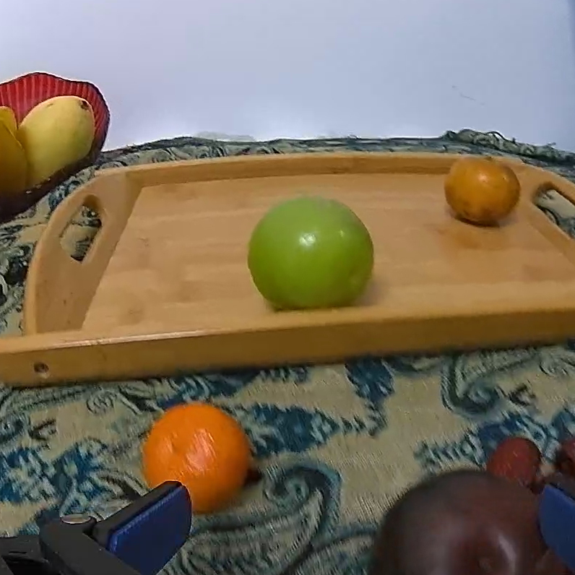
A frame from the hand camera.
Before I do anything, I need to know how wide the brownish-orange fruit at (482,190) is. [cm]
roughly 5.4 cm
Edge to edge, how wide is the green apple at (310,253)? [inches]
About 2.3 in, judging by the image.
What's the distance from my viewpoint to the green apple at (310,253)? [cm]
Maybe 23.5 cm.
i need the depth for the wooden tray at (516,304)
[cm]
Its depth is about 25.6 cm.
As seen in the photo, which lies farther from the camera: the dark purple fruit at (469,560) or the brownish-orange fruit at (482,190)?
That's the brownish-orange fruit.
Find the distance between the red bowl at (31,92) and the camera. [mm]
It's about 483 mm away.
